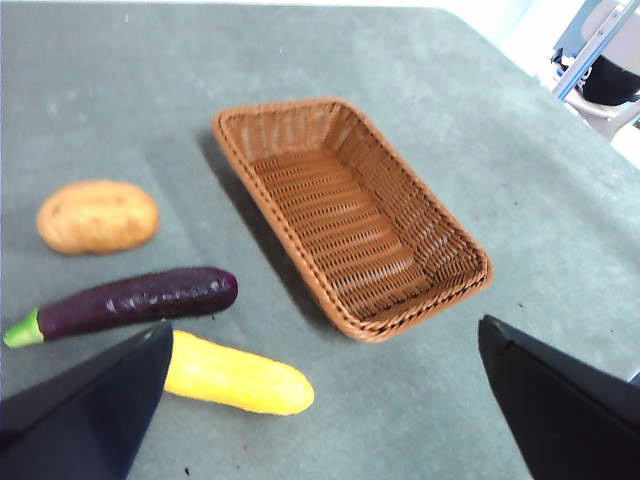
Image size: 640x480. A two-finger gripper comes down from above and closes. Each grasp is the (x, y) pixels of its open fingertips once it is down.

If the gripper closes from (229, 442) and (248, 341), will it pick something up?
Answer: Yes

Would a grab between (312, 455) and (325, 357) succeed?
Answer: No

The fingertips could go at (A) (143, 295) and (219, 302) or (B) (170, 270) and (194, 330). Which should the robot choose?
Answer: B

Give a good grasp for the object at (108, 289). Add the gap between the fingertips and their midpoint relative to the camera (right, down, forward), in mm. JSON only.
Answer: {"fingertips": [[127, 268], [137, 347]], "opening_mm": 75, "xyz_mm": [-159, 53, 371]}

